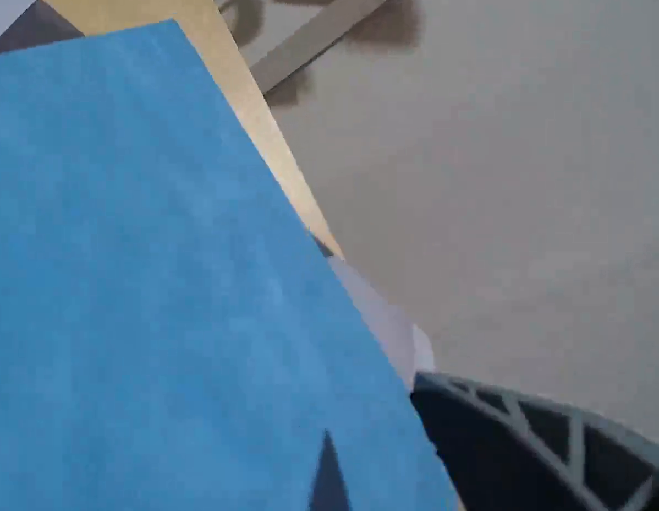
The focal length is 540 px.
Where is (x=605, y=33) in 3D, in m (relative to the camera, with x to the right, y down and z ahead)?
(0.607, -0.470, 1.141)

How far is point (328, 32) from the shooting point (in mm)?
1298

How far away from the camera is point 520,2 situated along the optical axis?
120.1cm

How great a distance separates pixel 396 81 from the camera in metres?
1.34

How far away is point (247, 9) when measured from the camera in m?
1.26

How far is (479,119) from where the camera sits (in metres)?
1.28

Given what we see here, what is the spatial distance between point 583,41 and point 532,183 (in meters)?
0.33

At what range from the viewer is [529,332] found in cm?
114.0

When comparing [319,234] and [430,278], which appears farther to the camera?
[430,278]

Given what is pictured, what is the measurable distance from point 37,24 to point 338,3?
1.17 meters

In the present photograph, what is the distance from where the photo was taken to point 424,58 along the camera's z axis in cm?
130.7

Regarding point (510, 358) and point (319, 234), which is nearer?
point (319, 234)

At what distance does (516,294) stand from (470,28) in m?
0.63

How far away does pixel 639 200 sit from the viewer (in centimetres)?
116.9

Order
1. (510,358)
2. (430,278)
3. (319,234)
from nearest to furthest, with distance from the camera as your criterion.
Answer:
(319,234) < (510,358) < (430,278)

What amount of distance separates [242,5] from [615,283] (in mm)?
1032

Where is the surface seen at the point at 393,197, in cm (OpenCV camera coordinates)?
(16.9, -14.5, 139.6)

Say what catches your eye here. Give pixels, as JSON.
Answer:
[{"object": "blue book", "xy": [75, 292]}]
